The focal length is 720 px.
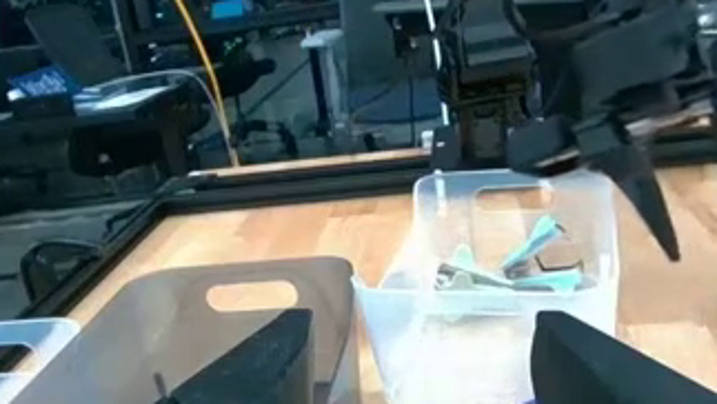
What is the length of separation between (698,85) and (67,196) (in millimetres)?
3620

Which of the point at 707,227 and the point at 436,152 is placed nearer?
the point at 707,227

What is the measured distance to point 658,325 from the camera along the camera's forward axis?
1.562 feet

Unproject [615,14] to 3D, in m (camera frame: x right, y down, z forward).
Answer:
(0.144, -0.105, 0.403)

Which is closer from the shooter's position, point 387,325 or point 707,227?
point 387,325

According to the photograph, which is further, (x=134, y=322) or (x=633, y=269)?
(x=633, y=269)

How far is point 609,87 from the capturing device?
396mm

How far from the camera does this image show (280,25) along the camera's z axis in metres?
3.410

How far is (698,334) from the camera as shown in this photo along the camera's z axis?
0.462 m

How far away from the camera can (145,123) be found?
2.283 m

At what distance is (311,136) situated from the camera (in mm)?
3473

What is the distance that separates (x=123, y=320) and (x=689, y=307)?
0.375 metres

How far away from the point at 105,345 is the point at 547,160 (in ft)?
0.945

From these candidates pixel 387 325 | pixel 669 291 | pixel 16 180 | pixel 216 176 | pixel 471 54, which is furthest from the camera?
pixel 16 180

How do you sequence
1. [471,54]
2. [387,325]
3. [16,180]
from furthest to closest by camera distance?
1. [16,180]
2. [471,54]
3. [387,325]

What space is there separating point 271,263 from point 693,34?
0.266 m

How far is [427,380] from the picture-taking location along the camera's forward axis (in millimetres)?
407

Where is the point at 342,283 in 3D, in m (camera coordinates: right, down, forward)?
(-0.009, 0.049, 0.435)

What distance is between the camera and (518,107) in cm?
71.5

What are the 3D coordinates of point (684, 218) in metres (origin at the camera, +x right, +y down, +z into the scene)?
(0.288, 0.015, 0.634)

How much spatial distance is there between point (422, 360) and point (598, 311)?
0.099 metres

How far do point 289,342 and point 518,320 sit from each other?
0.295m

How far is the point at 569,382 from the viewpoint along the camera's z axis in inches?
3.52
